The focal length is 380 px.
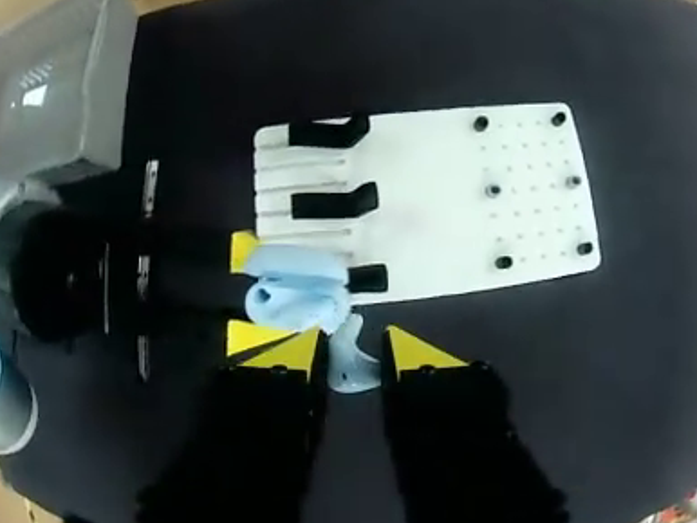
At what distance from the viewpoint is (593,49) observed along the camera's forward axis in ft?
0.998

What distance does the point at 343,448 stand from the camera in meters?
0.305

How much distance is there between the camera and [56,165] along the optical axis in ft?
0.879

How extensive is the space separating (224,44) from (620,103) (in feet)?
1.393

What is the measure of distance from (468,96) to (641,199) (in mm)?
207

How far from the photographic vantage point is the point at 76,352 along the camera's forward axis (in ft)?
1.070

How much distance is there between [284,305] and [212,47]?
30.6cm

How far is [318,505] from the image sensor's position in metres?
0.303

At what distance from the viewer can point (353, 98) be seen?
0.320 m

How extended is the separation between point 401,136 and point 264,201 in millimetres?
129

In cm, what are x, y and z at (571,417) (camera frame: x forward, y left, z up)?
(29.1, -20.0, -15.5)

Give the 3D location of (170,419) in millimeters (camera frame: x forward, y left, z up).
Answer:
(316, 168, -157)

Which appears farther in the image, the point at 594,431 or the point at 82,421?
the point at 82,421

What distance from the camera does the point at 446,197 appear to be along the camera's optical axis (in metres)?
0.304

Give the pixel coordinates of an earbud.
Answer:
[347, 367]

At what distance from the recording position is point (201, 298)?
32.0 cm

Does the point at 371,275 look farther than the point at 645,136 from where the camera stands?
No

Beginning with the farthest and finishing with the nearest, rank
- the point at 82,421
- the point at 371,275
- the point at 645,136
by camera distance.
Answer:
the point at 82,421 → the point at 645,136 → the point at 371,275
